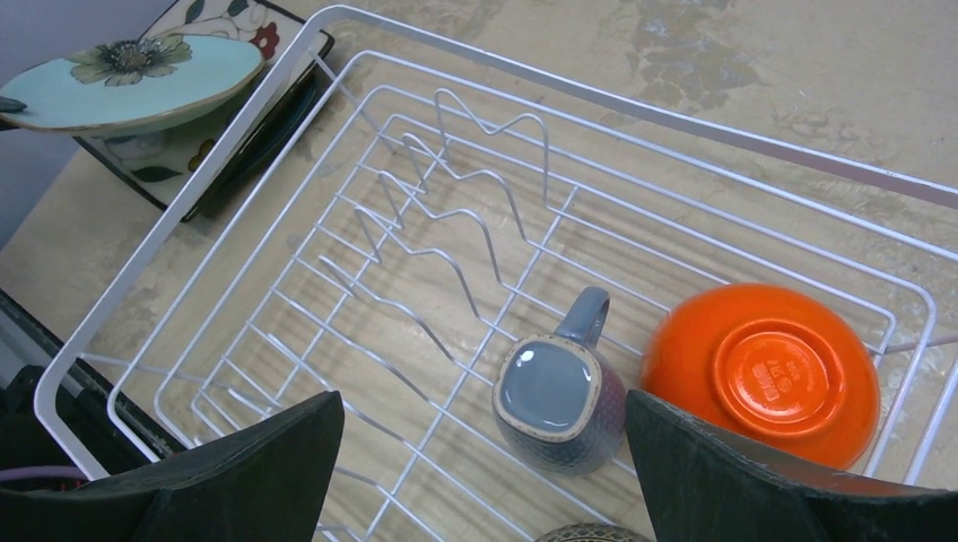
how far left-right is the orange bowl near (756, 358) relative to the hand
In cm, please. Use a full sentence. The left/right gap between the gripper fingers and the orange bowl near (756, 358) measures 12.1 cm right.
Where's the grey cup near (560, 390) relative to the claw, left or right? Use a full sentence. Horizontally, the grey cup near (560, 390) is offset from the gripper to the right.
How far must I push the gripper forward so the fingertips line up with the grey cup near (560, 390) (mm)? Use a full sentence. Along the tool axis, the grey cup near (560, 390) sits beyond the tool tip by 35 mm.
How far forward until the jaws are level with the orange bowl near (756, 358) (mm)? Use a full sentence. Moving straight along its axis, the tool tip reaches the level of the orange bowl near (756, 358) after 49 mm.
